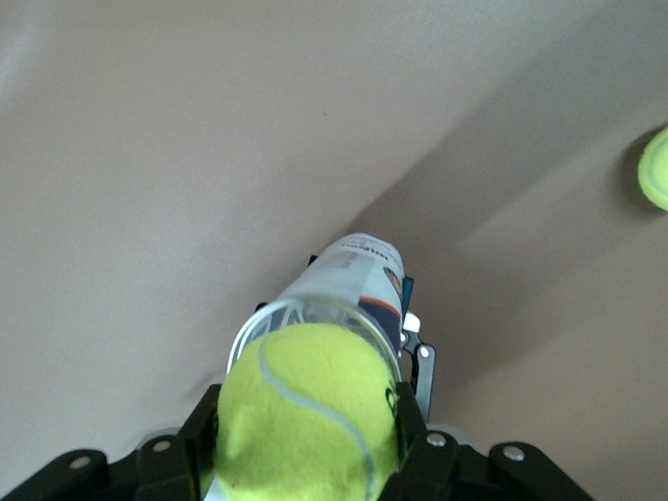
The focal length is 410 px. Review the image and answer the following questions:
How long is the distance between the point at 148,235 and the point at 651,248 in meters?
0.455

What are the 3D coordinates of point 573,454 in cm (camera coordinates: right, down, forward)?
(25.5, 21.7, 42.9)

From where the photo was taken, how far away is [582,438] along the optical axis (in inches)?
16.55

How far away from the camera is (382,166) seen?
1.122ft

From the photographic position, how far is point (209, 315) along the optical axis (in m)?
0.423

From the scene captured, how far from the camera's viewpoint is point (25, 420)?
1.717 ft

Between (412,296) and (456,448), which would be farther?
(412,296)

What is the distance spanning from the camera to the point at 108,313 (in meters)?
0.440

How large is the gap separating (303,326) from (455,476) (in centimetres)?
6.7

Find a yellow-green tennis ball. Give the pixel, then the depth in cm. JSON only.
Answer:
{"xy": [307, 413], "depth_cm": 11.8}

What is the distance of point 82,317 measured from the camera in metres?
0.447

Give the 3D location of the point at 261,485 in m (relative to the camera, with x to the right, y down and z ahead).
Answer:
(-0.022, 0.068, 0.117)

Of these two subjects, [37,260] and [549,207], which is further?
[37,260]

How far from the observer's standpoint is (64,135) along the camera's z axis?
1.209ft

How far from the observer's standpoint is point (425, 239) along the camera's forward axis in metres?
0.361

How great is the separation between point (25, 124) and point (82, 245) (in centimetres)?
12.2

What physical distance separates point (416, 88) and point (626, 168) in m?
0.178

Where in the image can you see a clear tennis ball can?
(334, 303)

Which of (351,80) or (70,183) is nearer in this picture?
(351,80)
